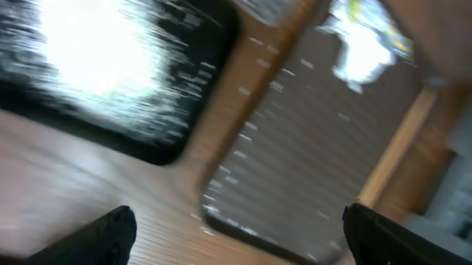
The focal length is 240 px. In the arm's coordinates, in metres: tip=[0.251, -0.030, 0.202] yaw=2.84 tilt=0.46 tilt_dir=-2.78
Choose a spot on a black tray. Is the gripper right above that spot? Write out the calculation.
Black tray: at (209, 39)
Spot straight below the gripper: (173, 131)
Gap right in the image ≈ 0.045 m
Gap up in the image ≈ 0.109 m
Image right, in the arm's axes = (cos(yaw), sin(yaw)) = (cos(2.84), sin(2.84)) = (-0.955, 0.297)
Image up, in the arm's axes = (-sin(yaw), cos(yaw)) = (-0.297, -0.955)
Move = gap right × image right + gap up × image up = 0.045 × (-0.955, 0.297) + 0.109 × (-0.297, -0.955) = (-0.075, -0.091) m
New position = tip + move = (0.251, -0.030) + (-0.075, -0.091) = (0.176, -0.121) m
Distance to move = √((-0.075)² + (-0.091)²) = 0.118 m
Lined up (within 0.02 m)? 0.118 ≥ 0.02, so no
